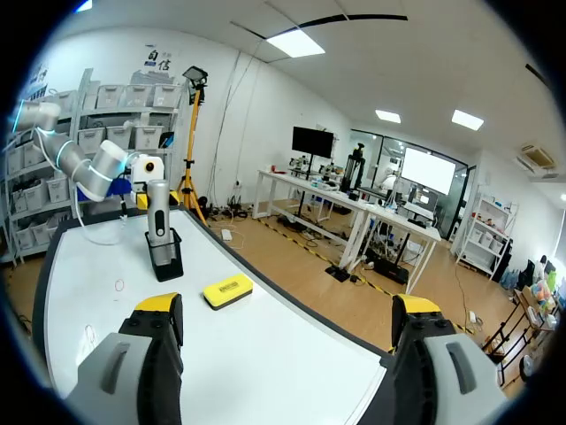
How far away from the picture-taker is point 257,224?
105.44 inches

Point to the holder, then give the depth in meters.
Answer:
(166, 258), 0.337 meters

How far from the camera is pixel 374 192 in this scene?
121.38 inches

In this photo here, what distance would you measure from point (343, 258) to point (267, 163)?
2.29m

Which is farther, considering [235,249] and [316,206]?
[316,206]

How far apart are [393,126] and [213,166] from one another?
489.2 cm

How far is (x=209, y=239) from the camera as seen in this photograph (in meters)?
0.57

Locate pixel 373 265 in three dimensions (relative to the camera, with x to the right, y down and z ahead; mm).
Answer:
(1071, 603, 2093)

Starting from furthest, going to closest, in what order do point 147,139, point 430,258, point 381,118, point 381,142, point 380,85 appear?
1. point 381,142
2. point 381,118
3. point 430,258
4. point 380,85
5. point 147,139

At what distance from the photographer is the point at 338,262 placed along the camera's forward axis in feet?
6.83

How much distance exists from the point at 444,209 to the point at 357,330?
518.6 cm

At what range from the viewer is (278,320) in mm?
332

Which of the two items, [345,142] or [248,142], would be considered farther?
[345,142]

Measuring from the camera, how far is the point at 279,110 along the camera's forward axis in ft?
10.17

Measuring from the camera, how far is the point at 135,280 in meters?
0.31

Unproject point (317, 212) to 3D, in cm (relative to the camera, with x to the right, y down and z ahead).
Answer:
(60.0, -7.3, 365.6)

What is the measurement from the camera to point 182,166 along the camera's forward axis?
7.154 feet

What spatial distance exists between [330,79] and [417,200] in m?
2.68

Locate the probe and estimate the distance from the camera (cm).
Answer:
(157, 212), 30.5 cm
